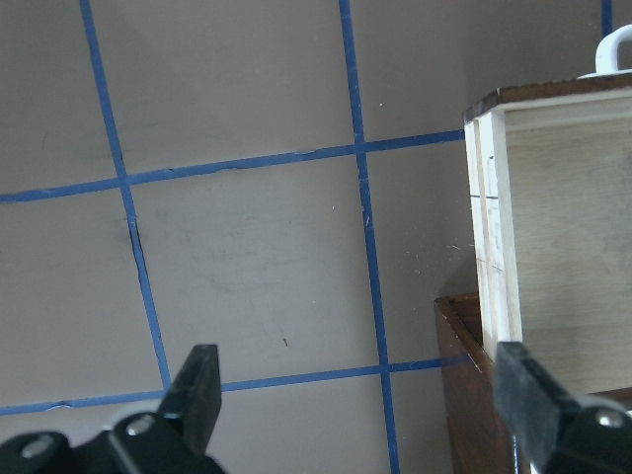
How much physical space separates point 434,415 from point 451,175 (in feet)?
0.862

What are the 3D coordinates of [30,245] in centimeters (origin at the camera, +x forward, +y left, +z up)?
(47.6, 30.4, -1.0)

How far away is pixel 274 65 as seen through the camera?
43.7 centimetres

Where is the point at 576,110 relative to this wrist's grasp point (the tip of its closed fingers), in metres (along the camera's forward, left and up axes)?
(0.145, -0.155, 0.122)

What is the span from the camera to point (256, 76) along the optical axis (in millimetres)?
439

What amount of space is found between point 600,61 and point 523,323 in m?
0.191

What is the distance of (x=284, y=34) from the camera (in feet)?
1.414

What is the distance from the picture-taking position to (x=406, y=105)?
1.451ft

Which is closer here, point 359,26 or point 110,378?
point 359,26

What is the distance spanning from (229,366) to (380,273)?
19.2cm

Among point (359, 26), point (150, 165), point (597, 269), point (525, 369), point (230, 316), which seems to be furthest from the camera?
point (230, 316)

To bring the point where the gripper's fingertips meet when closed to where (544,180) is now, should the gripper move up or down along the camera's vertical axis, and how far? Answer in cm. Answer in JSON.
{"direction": "up", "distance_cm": 8.0}

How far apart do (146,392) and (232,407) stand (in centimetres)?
9.6

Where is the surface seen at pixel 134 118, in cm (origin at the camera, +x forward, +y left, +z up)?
(44.9, 18.4, 11.5)

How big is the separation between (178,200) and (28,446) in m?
0.391

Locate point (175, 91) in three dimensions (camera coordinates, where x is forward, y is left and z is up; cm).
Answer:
(44.3, 14.3, 13.9)

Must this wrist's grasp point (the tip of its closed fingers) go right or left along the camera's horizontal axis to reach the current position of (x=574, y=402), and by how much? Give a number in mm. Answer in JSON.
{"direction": "right", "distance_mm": 47}

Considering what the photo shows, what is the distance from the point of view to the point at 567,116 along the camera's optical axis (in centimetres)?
30.9

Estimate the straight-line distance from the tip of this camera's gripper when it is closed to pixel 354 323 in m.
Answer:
0.333

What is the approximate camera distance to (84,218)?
46.9cm

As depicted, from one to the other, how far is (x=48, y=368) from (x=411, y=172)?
44.2cm

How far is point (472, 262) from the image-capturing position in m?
0.472

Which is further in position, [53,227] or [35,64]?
[53,227]

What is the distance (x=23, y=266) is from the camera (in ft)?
1.575

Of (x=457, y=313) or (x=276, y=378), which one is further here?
(x=276, y=378)

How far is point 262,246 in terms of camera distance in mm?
472

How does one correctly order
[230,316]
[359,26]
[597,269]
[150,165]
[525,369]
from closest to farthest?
[525,369] → [597,269] → [359,26] → [150,165] → [230,316]
